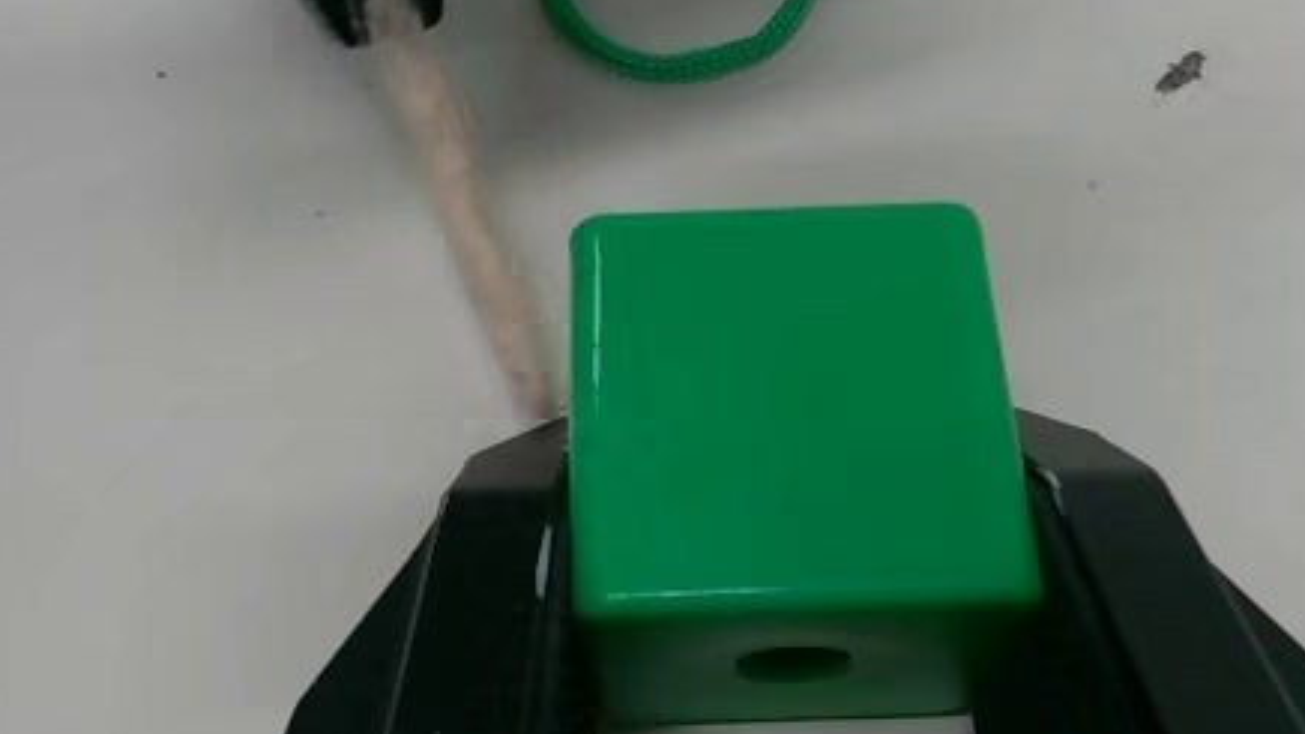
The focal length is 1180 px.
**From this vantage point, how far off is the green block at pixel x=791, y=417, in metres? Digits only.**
0.069

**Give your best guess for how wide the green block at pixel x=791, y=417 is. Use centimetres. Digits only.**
2.6

